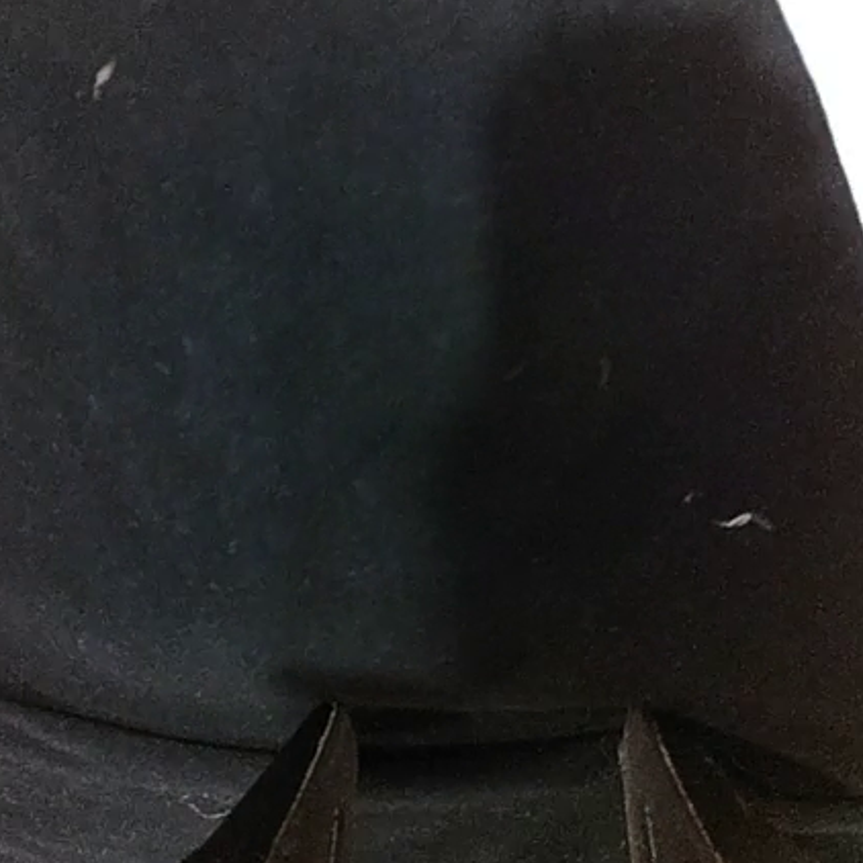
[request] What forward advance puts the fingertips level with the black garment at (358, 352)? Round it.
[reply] 2 cm
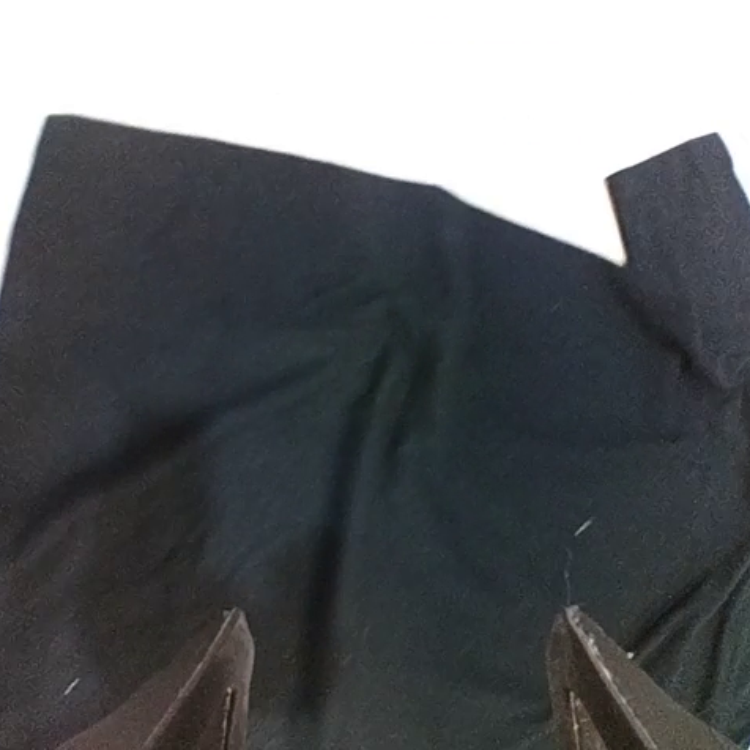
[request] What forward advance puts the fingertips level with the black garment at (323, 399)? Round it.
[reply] 17 cm
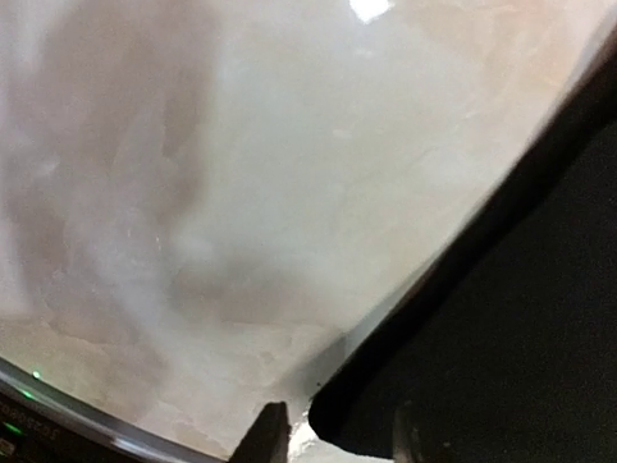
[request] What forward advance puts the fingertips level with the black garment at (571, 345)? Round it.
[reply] 4 cm
